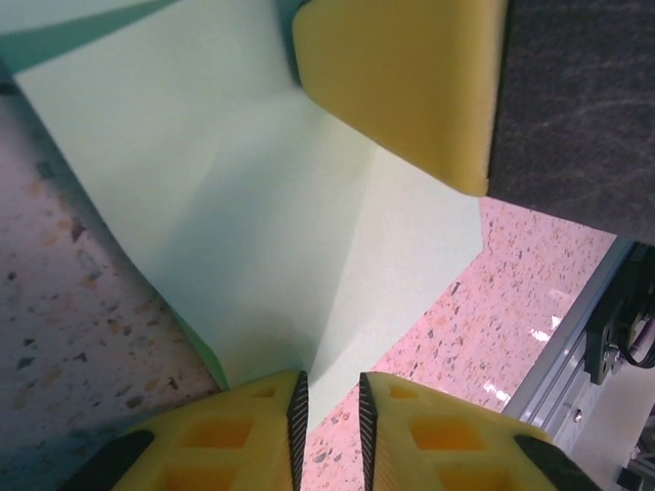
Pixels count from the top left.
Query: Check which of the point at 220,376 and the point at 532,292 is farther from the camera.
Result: The point at 532,292.
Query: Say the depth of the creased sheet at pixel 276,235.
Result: ~8.1 centimeters.
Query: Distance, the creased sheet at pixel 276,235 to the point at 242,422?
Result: ~3.5 centimeters.
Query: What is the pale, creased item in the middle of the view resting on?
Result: A speckled surface
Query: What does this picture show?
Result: A gripper with two yellow fingers is close to a folded pale green sheet of paper on a speckled surface, with a yellow and dark grey object above it and a metal rail to the right.
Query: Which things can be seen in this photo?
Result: Pale green paper, yellow gripper fingers, yellow and dark grey object, speckled surface, metal rail
